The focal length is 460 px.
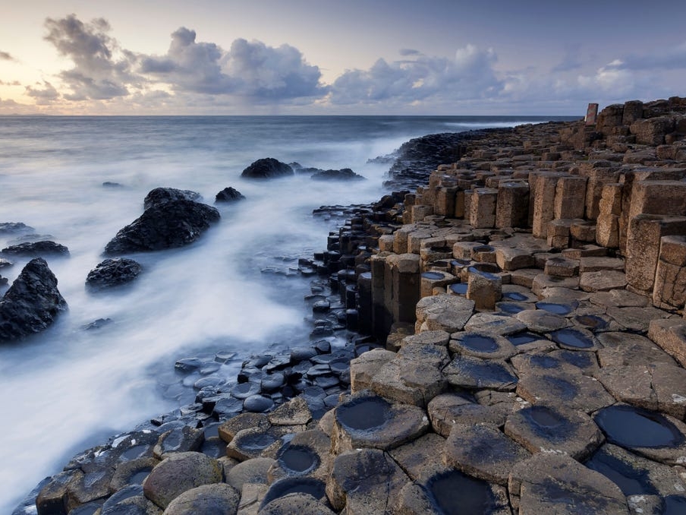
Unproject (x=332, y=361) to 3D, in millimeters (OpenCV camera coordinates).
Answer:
(-152, 1509, 6674)

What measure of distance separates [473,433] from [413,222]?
5.89m

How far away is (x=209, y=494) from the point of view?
285 cm

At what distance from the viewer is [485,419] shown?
286 cm

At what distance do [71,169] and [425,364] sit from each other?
116 feet

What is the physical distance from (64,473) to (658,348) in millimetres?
5378

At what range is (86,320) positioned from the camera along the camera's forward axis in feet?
29.5

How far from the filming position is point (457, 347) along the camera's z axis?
3.72 metres

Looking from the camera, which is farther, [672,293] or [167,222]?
[167,222]

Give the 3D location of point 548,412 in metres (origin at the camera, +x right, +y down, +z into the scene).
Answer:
(1.26, 0.95, 2.87)

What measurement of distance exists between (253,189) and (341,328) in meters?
16.0

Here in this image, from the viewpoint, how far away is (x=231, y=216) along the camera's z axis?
1721 centimetres

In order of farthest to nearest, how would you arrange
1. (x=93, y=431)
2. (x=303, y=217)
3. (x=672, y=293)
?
(x=303, y=217) → (x=93, y=431) → (x=672, y=293)

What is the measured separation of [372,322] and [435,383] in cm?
424

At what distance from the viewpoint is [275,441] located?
415cm

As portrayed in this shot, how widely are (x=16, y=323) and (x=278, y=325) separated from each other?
4.64 metres

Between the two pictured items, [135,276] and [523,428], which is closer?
[523,428]

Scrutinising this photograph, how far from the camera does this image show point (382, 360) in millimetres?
3777

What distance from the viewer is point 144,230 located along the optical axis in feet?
43.0

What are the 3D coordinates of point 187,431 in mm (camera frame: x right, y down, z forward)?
(-1561, 1741, 4604)

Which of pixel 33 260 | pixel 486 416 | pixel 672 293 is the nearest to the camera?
pixel 486 416

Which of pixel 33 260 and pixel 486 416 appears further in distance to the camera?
pixel 33 260

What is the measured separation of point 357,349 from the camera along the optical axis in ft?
23.2
